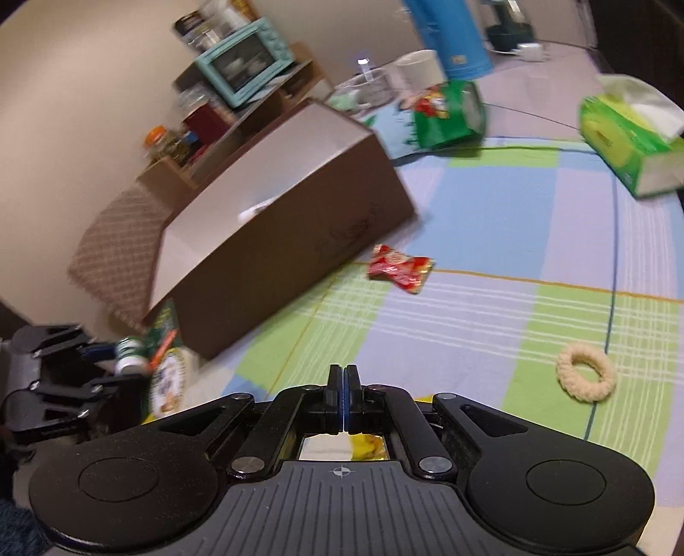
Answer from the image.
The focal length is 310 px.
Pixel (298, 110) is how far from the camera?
17.5 inches.
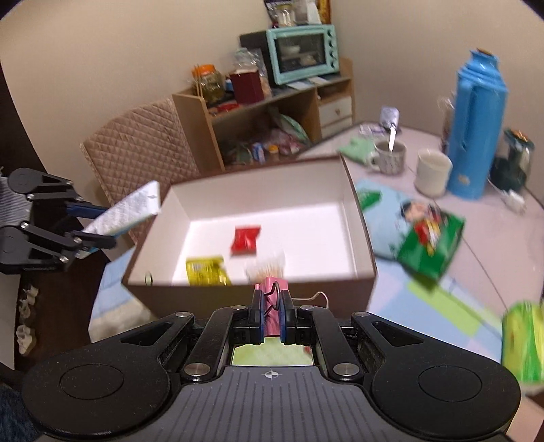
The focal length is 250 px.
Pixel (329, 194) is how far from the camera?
18.9 inches.
